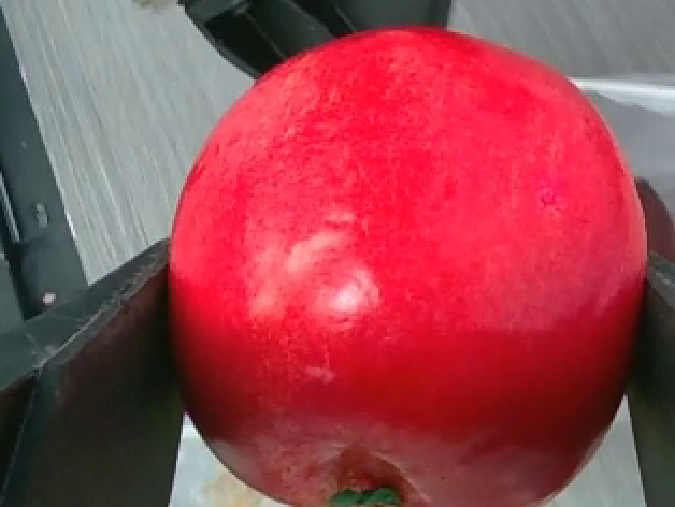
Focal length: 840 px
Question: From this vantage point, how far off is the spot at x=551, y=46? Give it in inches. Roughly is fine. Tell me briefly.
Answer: Close to 18 inches.

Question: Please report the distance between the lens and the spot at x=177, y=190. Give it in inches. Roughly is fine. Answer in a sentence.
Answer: The spot at x=177, y=190 sits about 20 inches away.

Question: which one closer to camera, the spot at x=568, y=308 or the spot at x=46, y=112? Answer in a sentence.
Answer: The spot at x=568, y=308 is nearer the lens.

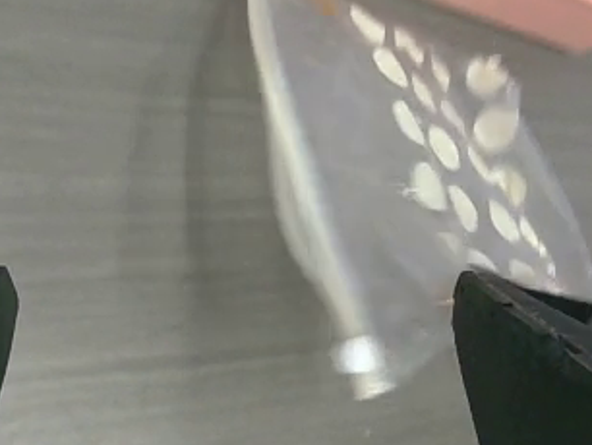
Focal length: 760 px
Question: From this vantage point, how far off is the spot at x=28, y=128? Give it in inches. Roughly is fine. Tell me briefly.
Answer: Close to 15 inches.

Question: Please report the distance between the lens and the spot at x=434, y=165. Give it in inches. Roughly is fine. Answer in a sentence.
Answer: The spot at x=434, y=165 sits about 20 inches away.

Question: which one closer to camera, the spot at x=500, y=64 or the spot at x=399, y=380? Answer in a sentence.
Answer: The spot at x=399, y=380 is nearer the lens.

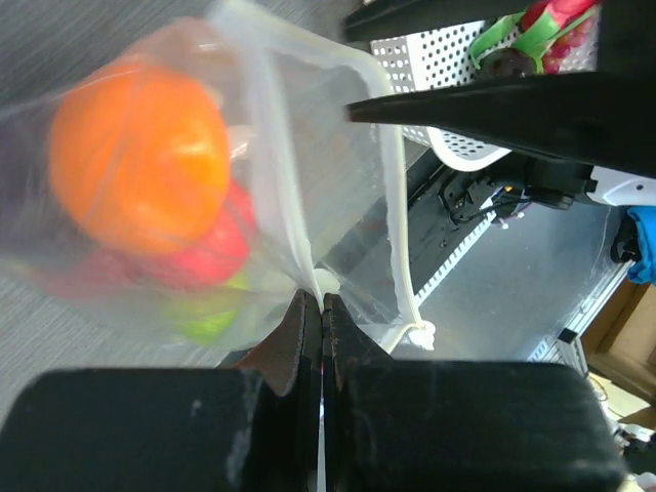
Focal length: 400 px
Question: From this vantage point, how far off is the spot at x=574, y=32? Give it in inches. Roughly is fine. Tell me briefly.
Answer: Close to 18 inches.

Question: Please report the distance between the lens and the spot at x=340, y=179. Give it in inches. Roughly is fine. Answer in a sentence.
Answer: The spot at x=340, y=179 sits about 17 inches away.

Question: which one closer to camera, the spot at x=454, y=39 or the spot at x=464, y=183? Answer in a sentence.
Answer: The spot at x=454, y=39 is nearer the lens.

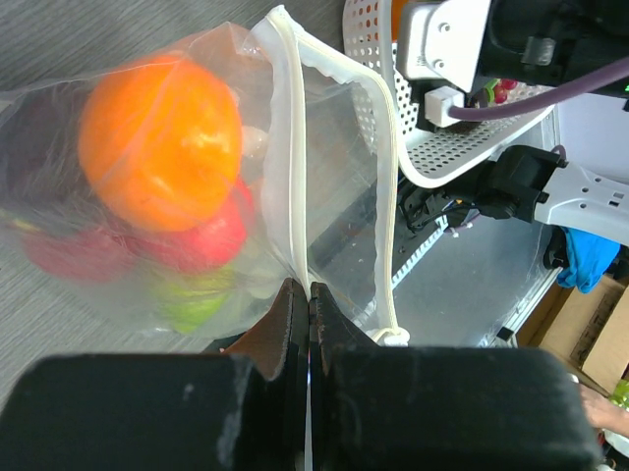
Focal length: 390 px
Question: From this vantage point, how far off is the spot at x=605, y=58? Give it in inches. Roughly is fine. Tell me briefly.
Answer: Close to 9 inches.

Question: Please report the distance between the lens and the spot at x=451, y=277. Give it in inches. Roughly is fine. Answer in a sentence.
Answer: The spot at x=451, y=277 sits about 26 inches away.

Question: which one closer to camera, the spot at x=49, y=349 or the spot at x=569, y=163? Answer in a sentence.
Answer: The spot at x=49, y=349 is nearer the lens.

